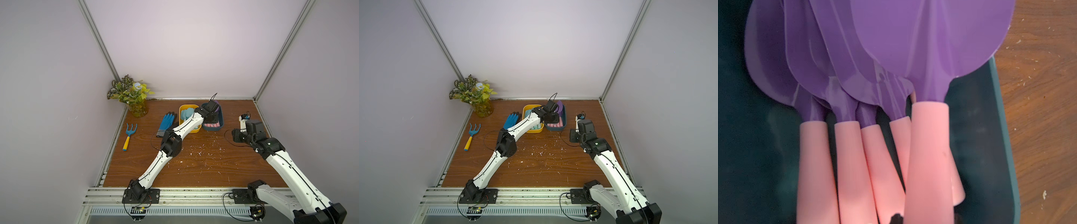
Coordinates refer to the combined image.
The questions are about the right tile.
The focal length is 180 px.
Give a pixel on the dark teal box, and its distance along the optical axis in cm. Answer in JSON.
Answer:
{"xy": [1010, 163], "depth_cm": 12.3}

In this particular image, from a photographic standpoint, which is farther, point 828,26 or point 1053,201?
point 1053,201

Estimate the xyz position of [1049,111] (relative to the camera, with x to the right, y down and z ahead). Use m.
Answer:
(0.205, -0.001, 0.216)

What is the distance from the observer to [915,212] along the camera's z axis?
7.0 cm

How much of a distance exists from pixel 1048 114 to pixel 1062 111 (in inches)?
1.15

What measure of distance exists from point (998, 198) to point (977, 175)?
0.084 feet

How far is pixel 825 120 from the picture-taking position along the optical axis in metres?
0.147

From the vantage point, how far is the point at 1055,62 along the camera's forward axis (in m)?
0.223

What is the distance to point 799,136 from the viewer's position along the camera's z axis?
133mm

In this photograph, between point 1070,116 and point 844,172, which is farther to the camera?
point 1070,116

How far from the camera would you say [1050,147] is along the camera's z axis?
0.213 metres

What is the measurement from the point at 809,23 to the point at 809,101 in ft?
0.162

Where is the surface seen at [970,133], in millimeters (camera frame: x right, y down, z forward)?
(67, 19, 155)

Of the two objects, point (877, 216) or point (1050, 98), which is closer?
point (877, 216)

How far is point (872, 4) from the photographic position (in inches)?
3.54

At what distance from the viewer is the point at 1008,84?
7.91 inches

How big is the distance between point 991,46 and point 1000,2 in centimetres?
1.8

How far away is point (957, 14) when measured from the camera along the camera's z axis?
0.270ft

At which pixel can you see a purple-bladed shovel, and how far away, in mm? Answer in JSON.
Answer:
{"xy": [931, 23], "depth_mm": 82}
